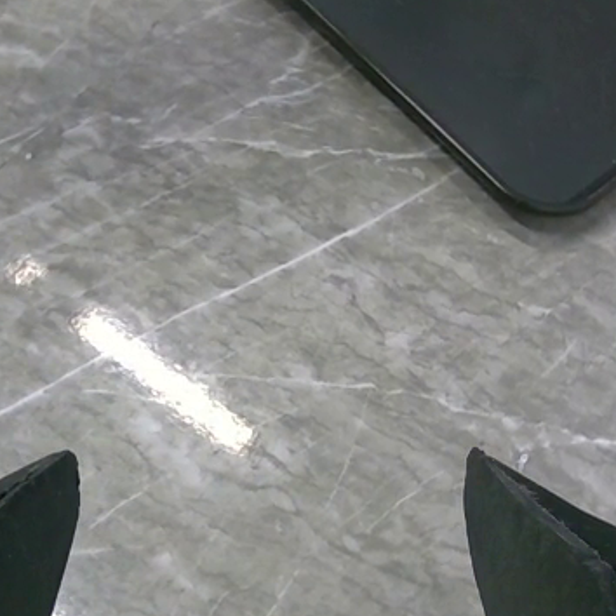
How far past the fingertips, in the pointing direction, is the tray seen at column 554, row 84, in millimeters? Return JSON.

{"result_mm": 329}

Give the lateral move that would center the gripper on the tray seen at column 554, row 84. Measure in millimeters. Return JSON. Count left as positive.

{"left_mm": -164}

